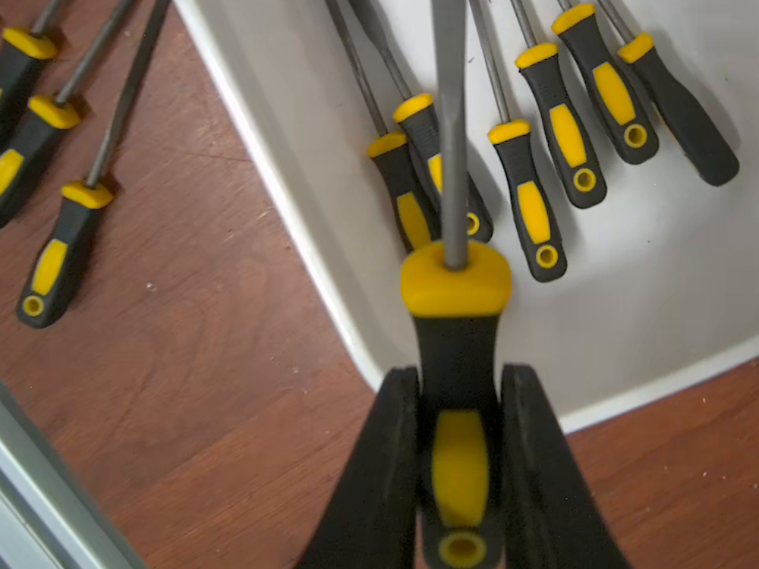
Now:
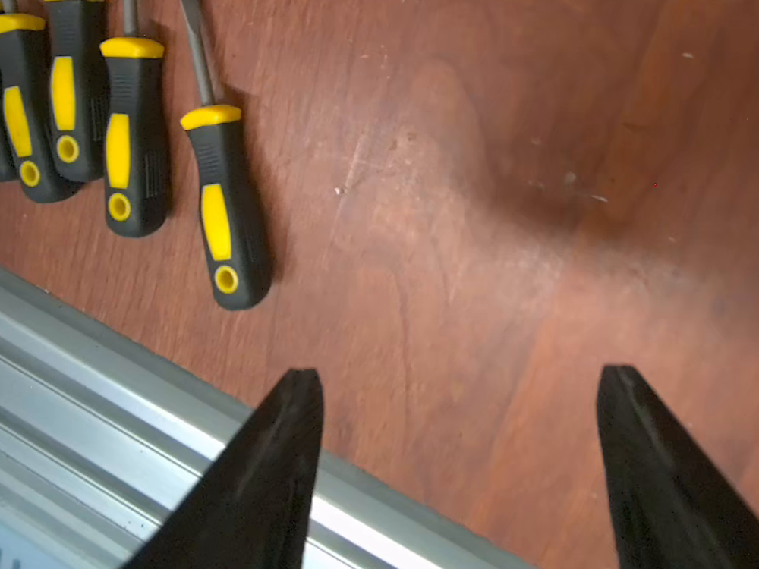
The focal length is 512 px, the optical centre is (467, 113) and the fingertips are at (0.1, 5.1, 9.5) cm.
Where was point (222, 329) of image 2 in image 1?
[4, 318]
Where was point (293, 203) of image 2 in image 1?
[110, 273]
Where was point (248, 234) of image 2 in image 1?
[67, 282]
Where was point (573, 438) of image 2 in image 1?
[209, 501]
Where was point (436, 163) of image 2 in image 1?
[225, 312]
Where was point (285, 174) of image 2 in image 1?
[117, 253]
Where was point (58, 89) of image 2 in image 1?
out of view
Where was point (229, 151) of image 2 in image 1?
[86, 227]
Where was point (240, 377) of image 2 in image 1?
out of view
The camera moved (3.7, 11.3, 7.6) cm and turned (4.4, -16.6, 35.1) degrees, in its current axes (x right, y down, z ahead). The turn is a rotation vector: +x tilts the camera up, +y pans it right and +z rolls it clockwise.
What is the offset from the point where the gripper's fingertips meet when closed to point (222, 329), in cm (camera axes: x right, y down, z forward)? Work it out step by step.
Same point in image 1: (4, 318)
Lens distortion: small
With the camera's turn undone = (4, 318) rotated by (-4.4, 16.6, -35.1) degrees = (379, 496)
Parallax in y = 496 - 329 = 167 px
Pixels from centre = 496 - 113 = 383 px
Depth = (focal length * move down - pixels from centre * move ahead) / parallax = (512 * 11.3 - 383 * 7.6) / 167 = (5785.6 - 2910.8) / 167 = 2874.8 / 167 = 17.2 cm
Right of the camera ≈ -8.3 cm
Down from the camera ≈ 6.8 cm
From the fingertips = (right, down, depth) - fingertips = (-8.3, 6.8, 17.2) - (0.1, 5.1, 9.5) = (-8.4, 1.7, 7.7) cm
Would the fingertips close on that exact spot? no
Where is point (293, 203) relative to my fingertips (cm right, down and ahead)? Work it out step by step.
Same point in image 1: (110, 273)
Lens distortion: small
With the camera's turn undone = (110, 273) rotated by (-4.4, 16.6, -35.1) degrees = (429, 418)
Parallax in y = 418 - 203 = 215 px
Pixels from centre = 418 - 113 = 305 px
Depth = (focal length * move down - pixels from centre * move ahead) / parallax = (512 * 11.3 - 305 * 7.6) / 215 = (5785.6 - 2318) / 215 = 3467.6 / 215 = 16.1 cm
Right of the camera = (x - centre x) * depth / focal length = (293 - 467) * 16.1 / 512 = -5.5 cm
Down from the camera = (y - centre y) * depth / focal length = (203 - 113) * 16.1 / 512 = 2.8 cm
From the fingertips = (right, down, depth) - fingertips = (-5.5, 2.8, 16.1) - (0.1, 5.1, 9.5) = (-5.6, -2.3, 6.6) cm
Would the fingertips close on that exact spot? no
